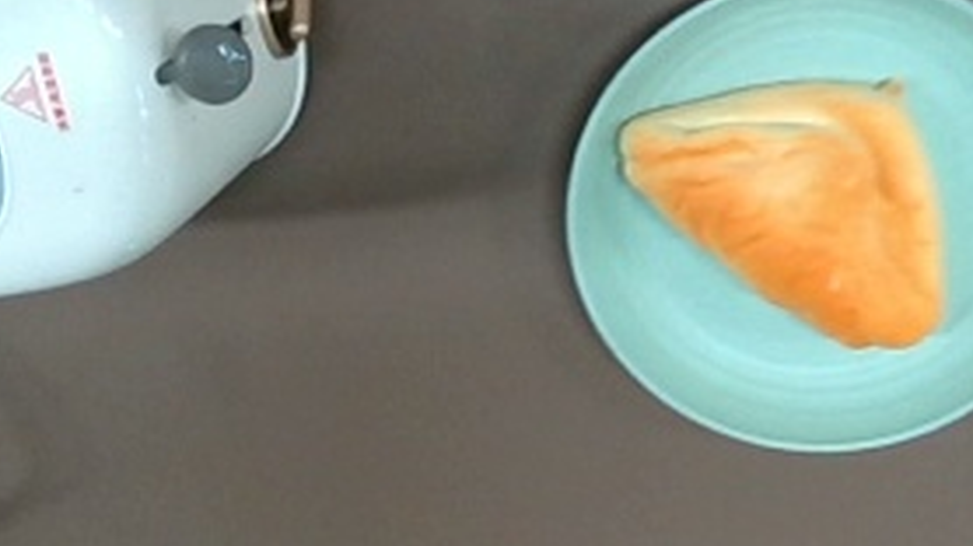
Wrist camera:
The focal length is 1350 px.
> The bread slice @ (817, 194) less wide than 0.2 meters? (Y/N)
Y.
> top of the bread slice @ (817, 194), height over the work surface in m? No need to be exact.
0.04
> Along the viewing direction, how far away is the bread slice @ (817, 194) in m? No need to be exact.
0.51
